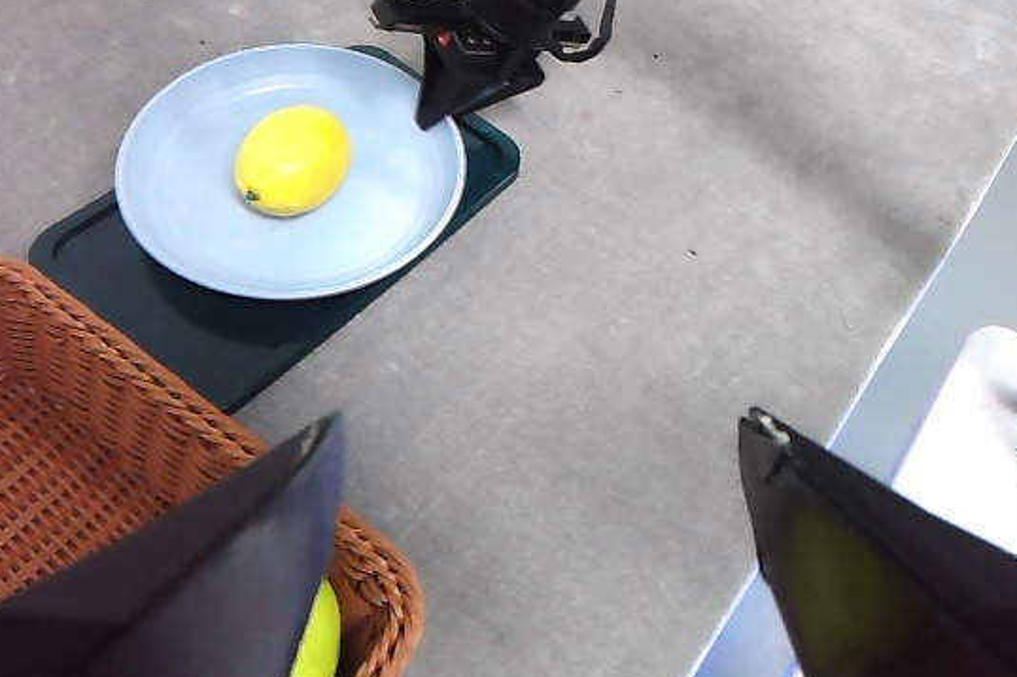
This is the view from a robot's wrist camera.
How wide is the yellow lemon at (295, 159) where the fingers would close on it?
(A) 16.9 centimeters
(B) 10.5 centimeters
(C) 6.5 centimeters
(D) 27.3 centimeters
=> C
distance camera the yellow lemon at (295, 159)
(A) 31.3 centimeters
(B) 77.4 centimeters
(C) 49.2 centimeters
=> C
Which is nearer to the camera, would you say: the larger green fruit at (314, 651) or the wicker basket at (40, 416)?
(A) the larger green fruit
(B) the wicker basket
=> A
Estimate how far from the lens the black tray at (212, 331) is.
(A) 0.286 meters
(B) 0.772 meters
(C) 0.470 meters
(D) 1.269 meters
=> C
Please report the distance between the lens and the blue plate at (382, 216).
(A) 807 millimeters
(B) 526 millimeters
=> B
